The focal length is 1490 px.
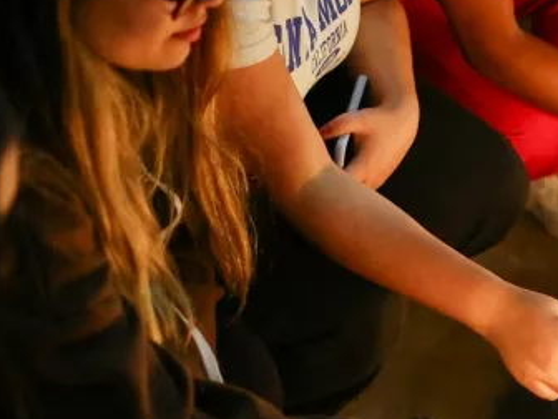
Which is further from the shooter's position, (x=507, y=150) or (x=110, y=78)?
(x=507, y=150)

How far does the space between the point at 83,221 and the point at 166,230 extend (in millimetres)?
382

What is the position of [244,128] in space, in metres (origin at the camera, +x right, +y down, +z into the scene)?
(-0.05, -0.13, 2.40)

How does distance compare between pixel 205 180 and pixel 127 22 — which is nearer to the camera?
pixel 127 22

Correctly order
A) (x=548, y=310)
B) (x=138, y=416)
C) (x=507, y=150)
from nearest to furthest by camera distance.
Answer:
1. (x=138, y=416)
2. (x=548, y=310)
3. (x=507, y=150)

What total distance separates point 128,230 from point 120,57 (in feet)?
0.73

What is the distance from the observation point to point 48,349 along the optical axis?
169 cm

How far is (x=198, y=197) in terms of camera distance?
226 centimetres

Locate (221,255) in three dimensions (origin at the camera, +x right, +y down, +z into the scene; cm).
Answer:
(-9, 7, 233)

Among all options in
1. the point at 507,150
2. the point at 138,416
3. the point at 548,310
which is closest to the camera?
the point at 138,416

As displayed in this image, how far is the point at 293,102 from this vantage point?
2380mm

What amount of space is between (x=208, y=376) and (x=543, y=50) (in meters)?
1.05

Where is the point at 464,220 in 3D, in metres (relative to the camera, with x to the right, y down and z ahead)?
(0.35, 0.02, 2.80)

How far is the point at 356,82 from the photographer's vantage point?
275 centimetres

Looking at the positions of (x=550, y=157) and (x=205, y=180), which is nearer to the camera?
(x=205, y=180)

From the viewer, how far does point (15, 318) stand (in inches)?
64.6

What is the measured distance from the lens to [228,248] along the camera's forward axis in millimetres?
2329

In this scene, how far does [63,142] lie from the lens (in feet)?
6.09

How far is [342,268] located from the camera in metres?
2.61

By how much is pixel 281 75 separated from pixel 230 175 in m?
0.19

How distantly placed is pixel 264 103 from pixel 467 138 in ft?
1.99

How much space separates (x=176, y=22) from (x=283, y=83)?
21.3 inches

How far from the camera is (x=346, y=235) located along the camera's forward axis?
2.42 metres
